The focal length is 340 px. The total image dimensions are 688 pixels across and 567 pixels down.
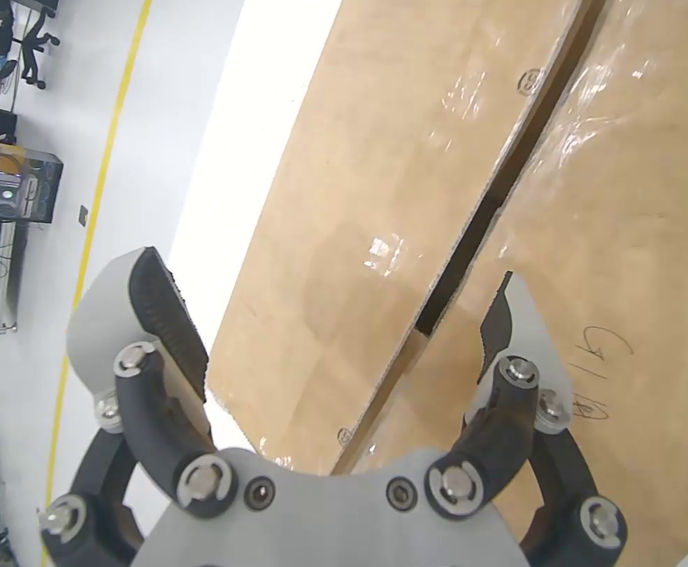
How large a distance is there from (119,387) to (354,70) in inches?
6.62

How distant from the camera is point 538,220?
12.4 centimetres

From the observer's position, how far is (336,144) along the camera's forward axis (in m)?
0.168

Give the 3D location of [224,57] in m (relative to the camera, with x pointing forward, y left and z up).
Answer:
(1.316, 0.509, 0.958)

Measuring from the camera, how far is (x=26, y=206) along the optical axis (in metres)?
2.107

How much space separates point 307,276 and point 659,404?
150mm

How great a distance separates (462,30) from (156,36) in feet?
6.916

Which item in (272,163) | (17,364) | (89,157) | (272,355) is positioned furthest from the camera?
(17,364)

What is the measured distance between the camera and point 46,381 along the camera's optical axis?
2.292 m

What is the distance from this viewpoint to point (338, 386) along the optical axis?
6.59 inches

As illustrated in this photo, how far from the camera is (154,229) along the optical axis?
1.584 m

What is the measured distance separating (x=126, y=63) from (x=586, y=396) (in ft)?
7.942

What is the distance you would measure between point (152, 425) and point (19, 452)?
4.056m

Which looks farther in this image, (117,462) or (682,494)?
(682,494)

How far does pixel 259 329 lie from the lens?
202 mm

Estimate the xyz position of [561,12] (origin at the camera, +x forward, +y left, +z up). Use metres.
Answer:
(0.109, -0.079, 0.097)

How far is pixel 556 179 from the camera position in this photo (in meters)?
0.120

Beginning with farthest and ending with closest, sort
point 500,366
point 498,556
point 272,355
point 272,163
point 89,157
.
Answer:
point 89,157 → point 272,163 → point 272,355 → point 500,366 → point 498,556

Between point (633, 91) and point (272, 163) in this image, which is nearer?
point (633, 91)

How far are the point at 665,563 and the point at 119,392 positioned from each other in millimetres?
184

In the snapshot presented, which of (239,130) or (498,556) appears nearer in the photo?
(498,556)

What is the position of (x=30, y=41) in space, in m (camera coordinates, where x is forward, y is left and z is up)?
(2.221, 2.453, 1.879)

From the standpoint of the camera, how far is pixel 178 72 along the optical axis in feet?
4.826
